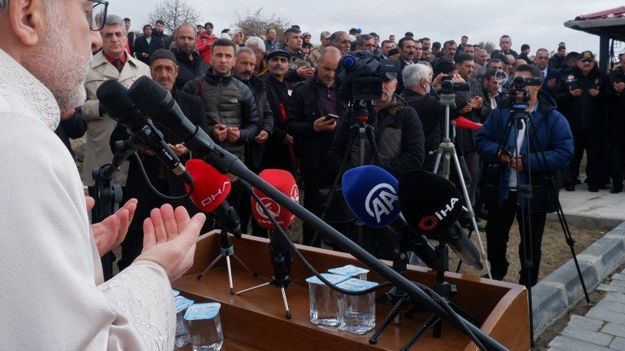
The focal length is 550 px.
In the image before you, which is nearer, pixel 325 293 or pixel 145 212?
pixel 325 293

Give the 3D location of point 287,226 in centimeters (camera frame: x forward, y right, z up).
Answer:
(257, -12, -24)

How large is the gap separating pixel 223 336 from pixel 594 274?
16.1 feet

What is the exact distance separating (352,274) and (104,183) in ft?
3.75

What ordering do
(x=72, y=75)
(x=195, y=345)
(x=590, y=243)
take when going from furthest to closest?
(x=590, y=243) > (x=195, y=345) > (x=72, y=75)

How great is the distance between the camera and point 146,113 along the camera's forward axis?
62.4 inches

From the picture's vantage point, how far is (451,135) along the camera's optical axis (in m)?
7.66

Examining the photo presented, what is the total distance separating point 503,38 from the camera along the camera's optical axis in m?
13.6

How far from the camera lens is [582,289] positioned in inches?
218

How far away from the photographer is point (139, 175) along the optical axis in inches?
194

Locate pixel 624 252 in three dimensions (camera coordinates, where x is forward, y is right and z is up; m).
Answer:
(6.82, 3.68, -0.89)

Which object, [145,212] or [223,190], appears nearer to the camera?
[223,190]

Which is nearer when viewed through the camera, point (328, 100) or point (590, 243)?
point (328, 100)

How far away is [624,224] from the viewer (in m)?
7.61

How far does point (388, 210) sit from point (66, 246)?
140 cm

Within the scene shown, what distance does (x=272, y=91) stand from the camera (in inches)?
265

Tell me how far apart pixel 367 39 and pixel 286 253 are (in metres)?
7.84

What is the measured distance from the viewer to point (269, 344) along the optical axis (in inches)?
80.7

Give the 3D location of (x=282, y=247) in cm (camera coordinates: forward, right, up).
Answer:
(222, -12, -29)

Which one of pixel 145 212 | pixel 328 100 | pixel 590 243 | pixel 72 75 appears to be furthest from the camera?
pixel 590 243

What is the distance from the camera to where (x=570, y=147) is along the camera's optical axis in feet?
16.7

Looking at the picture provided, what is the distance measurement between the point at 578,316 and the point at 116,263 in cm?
445

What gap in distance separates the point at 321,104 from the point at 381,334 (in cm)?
420
